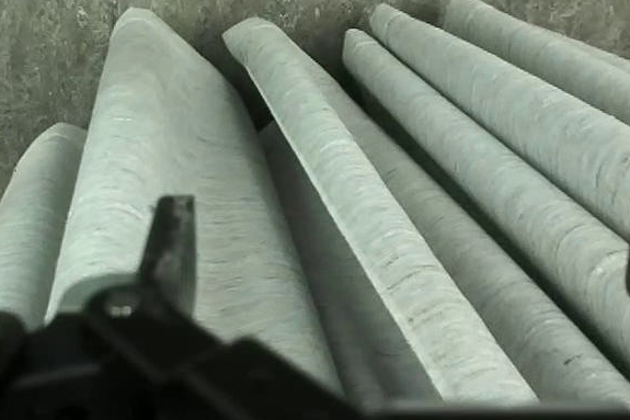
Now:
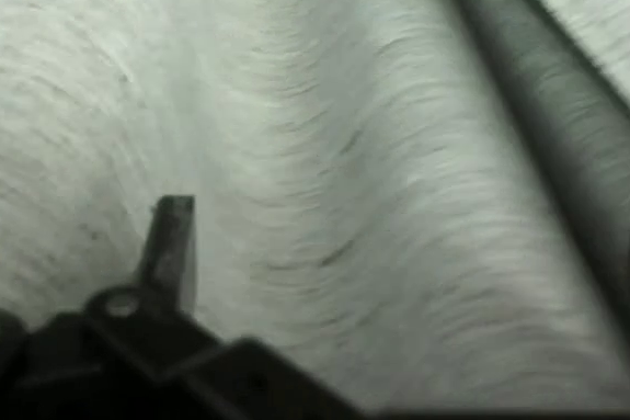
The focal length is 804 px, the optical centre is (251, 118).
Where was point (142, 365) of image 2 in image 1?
on the gripper
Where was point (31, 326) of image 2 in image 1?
on the gripper
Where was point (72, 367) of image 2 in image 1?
on the gripper
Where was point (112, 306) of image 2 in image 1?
on the gripper
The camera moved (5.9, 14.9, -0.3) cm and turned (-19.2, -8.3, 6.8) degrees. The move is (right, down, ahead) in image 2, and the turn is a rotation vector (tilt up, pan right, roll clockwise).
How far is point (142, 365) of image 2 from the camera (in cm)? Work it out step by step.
Match in image 1: it moves with the camera, so can't triangulate
Depth by eye ≈ 10.2 cm
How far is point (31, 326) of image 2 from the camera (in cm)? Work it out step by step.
Match in image 1: it moves with the camera, so can't triangulate
Depth by eye ≈ 14.2 cm
